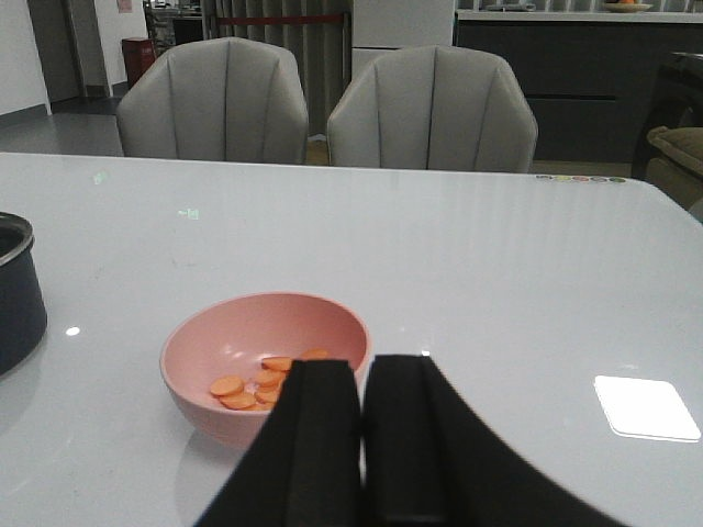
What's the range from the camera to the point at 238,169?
91.2 cm.
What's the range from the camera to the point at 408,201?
77.0 cm.
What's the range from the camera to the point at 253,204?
75.8 cm.
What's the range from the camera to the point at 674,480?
32.7 cm.
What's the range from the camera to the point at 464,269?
57.7 cm.
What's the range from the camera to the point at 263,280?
55.7 cm.
